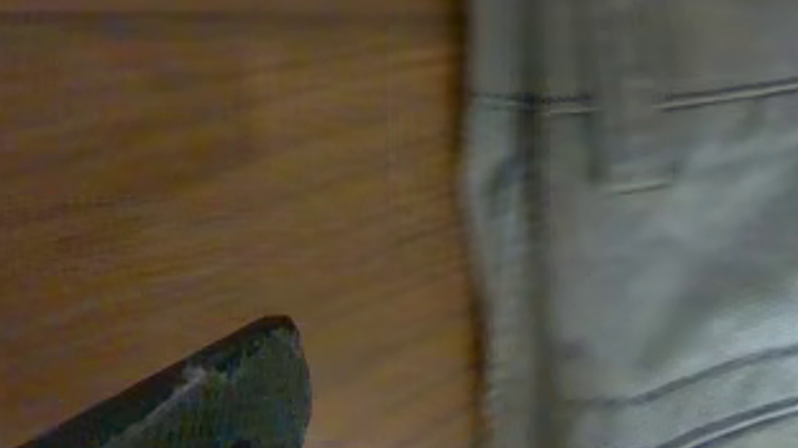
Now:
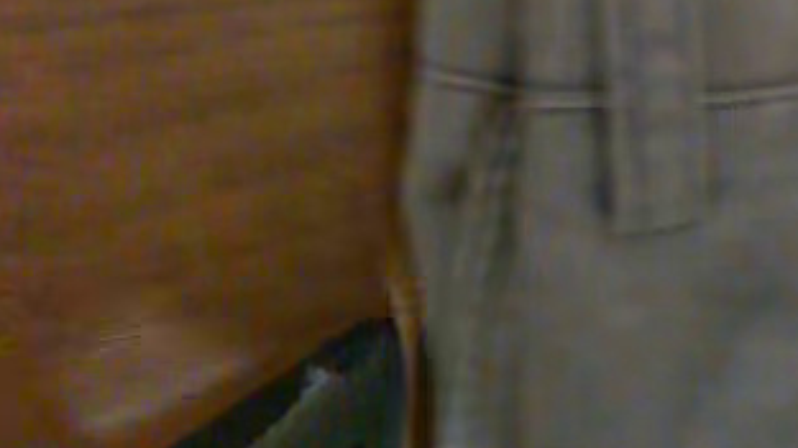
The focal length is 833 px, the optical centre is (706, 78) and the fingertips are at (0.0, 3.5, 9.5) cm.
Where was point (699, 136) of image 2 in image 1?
[660, 129]
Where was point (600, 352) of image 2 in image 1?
[599, 286]
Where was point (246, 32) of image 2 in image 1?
[345, 76]
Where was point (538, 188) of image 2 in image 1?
[554, 173]
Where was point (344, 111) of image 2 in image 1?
[416, 127]
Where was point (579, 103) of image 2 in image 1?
[575, 110]
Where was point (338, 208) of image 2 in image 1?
[418, 196]
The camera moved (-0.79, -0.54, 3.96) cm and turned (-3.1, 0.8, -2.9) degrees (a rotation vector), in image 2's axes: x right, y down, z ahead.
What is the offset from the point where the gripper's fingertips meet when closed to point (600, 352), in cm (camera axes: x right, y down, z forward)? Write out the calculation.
Match in image 1: (599, 286)
Lens distortion: small
Corrected for the turn = (599, 286) rotated by (3.1, -0.8, 2.9) degrees = (579, 233)
Parallax in y = 233 − 352 = -119 px
Pixels from centre = 233 − 78 = 155 px
Depth = (focal length × move down − pixels from centre × move ahead) / parallax = (833 × (-0.54) − 155 × 3.96) / (-119) = (-449.82 − 613.8) / (-119) = -1063.62 / (-119) = 8.9 cm
Right of the camera = (x − centre x) × depth / focal length = (600 − 706) × 8.9 / 833 = -1.1 cm
Down from the camera = (y − centre y) × depth / focal length = (352 − 78) × 8.9 / 833 = 2.9 cm
Offset = (right, down, depth) − fingertips = (-1.1, 2.9, 8.9) − (0.0, 3.5, 9.5) = (-1.1, -0.6, -0.6) cm
Would closing now pinch that exact spot? yes
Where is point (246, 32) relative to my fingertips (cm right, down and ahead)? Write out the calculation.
Match in image 1: (345, 76)
Lens distortion: small
Corrected for the turn = (345, 76) rotated by (3.1, -0.8, 2.9) degrees = (332, 12)
Parallax in x = 332 − 246 = 86 px
Pixels from centre = 332 − 706 = -374 px
Depth = (focal length × move right − pixels from centre × move ahead) / parallax = (833 × (-0.79) − (-374) × 3.96) / 86 = (-658.07 − (-1481.04)) / 86 = 822.97 / 86 = 9.6 cm
Right of the camera = (x − centre x) × depth / focal length = (246 − 706) × 9.6 / 833 = -5.3 cm
Down from the camera = (y − centre y) × depth / focal length = (32 − 78) × 9.6 / 833 = -0.5 cm
Offset = (right, down, depth) − fingertips = (-5.3, -0.5, 9.6) − (0.0, 3.5, 9.5) = (-5.3, -4.0, 0.1) cm
Would closing now pinch that exact spot? no
